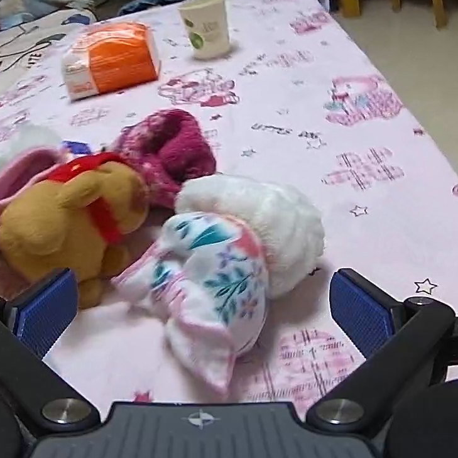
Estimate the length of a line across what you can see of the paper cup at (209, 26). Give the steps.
Actual size ≈ 4.6 cm
Opposite edges: (186, 32), (228, 22)
Apparent size = √((228 - 186)² + (32 - 22)²) = 43 px
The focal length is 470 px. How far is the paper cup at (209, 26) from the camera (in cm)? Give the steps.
Distance from the camera = focal length · actual size / apparent size = 470 · 4.6 / 43 = 50.3 cm
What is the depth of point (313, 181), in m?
0.256
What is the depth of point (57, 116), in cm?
44.3
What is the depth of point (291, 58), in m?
0.419
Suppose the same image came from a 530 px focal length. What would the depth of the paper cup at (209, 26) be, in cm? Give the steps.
Distance from the camera = focal length · actual size / apparent size = 530 · 4.6 / 43 = 56.7 cm
